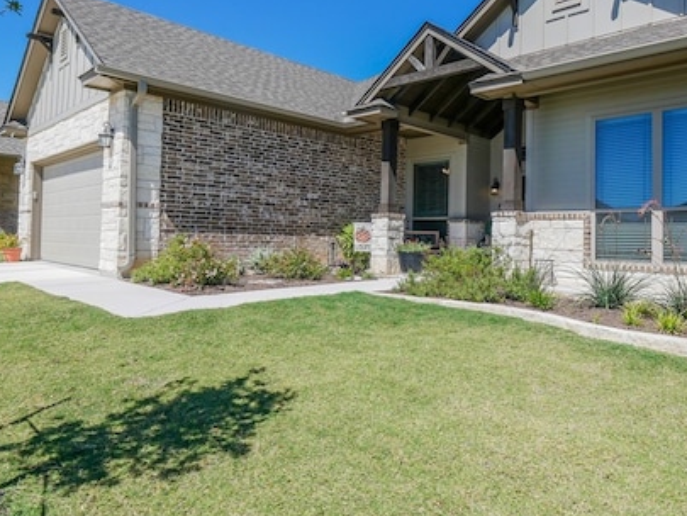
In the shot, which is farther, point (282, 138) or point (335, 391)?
point (282, 138)

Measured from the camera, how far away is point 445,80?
34.4ft

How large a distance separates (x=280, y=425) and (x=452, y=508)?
154cm

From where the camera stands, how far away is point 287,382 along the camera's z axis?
4.69 metres

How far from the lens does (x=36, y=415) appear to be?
14.1 feet

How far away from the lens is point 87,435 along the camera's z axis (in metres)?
3.90

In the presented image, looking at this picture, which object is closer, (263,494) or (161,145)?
(263,494)

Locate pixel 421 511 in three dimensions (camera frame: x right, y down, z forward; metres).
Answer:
(0.44, 1.35, 2.76)

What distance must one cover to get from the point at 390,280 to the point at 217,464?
765cm

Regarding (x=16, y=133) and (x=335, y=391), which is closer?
(x=335, y=391)

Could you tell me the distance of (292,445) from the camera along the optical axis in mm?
3573

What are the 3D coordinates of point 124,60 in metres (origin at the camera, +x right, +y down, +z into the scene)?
(-4.40, -4.10, 10.62)

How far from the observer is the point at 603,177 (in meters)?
8.59

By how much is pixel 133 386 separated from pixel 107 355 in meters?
1.01

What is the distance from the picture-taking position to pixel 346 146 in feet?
46.9

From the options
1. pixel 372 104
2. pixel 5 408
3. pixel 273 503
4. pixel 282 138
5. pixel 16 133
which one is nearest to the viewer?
pixel 273 503

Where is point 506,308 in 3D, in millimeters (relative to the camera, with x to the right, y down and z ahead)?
(2363, 700, 6964)

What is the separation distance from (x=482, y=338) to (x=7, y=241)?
1824cm

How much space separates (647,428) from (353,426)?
7.09ft

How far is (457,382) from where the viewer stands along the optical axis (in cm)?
454

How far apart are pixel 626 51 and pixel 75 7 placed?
39.8ft

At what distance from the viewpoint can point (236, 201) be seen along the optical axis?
39.8 ft

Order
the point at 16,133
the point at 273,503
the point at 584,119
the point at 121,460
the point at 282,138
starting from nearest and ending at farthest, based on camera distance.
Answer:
the point at 273,503 < the point at 121,460 < the point at 584,119 < the point at 282,138 < the point at 16,133
